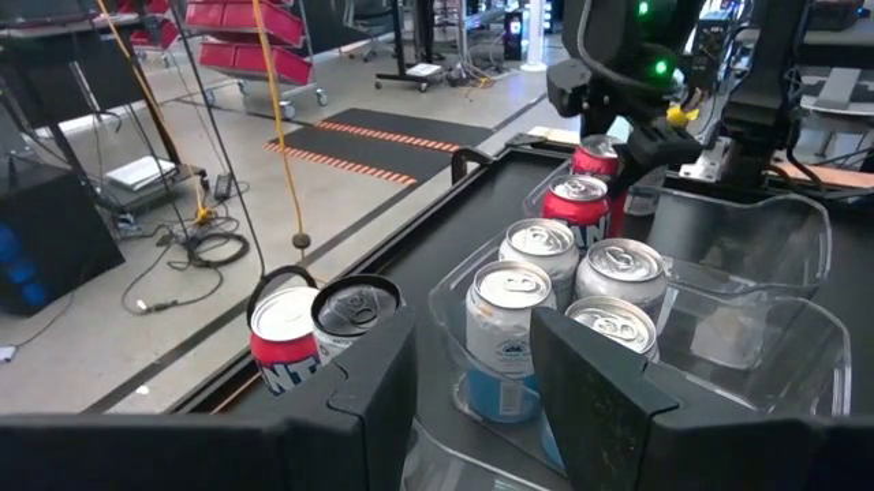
[request] Turn the photo upside down with a half-turn. Is the silver-white can at (538, 244) then to the left or right of the dark can at (359, 300)?
[reply] left
[request] Which side of the dark can at (359, 300) would I tap, left or right as seen in the image, to move it farther from the silver-white can at (538, 244)?
[reply] right
[request] If each object's y is its pixel distance from the top edge of the image, which is nearer zero, the dark can at (359, 300) or the red soda can at (596, 156)?
[reply] the red soda can
[request] If the robot collected items in top-down order as shown in the photo, which of the silver-white can at (538, 244) or the red soda can at (596, 156) would be collected earlier?
[reply] the red soda can
